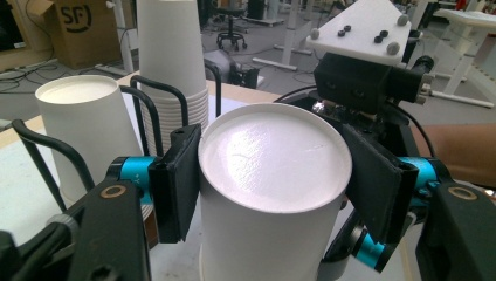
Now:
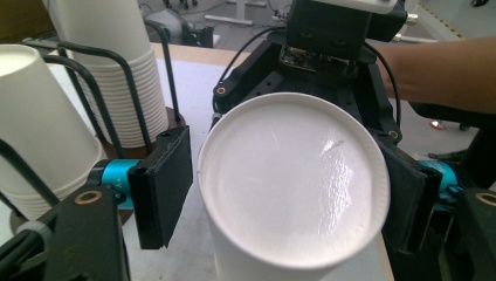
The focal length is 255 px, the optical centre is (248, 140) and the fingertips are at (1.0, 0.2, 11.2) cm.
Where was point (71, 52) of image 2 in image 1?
[141, 84]
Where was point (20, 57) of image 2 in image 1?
[104, 87]
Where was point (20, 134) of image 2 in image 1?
[89, 148]
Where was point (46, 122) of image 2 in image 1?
[111, 141]
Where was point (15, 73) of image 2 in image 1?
[98, 99]
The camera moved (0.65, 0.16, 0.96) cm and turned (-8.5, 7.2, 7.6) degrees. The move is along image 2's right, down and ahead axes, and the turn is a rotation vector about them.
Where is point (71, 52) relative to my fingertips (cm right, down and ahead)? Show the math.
Match in image 1: (141, 84)
Lens distortion: small, but the shift is too small to rely on once the turn is undone
Estimated depth ≈ 22.3 cm
Right of the camera ≈ -15.6 cm
Down from the camera ≈ -7.8 cm
Offset = (right, down, depth) - fingertips = (-15.6, -7.8, 22.3) - (1.0, 0.2, 11.2) = (-16.6, -8.0, 11.1) cm
Between the fingers? no
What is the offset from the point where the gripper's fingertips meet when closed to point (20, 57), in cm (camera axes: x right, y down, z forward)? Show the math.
Match in image 1: (104, 87)
Lens distortion: small
With the camera's turn undone = (104, 87) rotated by (8.5, -7.2, -7.6) degrees = (42, 64)
Parallax in x = 42 - 20 = 22 px
Pixels from centre = 42 - 248 = -206 px
Depth = (focal length * move right - pixels from centre * move ahead) / parallax = (255 * 0.65 - (-206) * 0.96) / 22 = (165.75 - (-197.76)) / 22 = 363.51 / 22 = 16.5 cm
Right of the camera = (x - centre x) * depth / focal length = (20 - 248) * 16.5 / 255 = -14.8 cm
Down from the camera = (y - centre y) * depth / focal length = (57 - 140) * 16.5 / 255 = -5.4 cm
Offset = (right, down, depth) - fingertips = (-14.8, -5.4, 16.5) - (1.0, 0.2, 11.2) = (-15.8, -5.6, 5.3) cm
Between the fingers? no
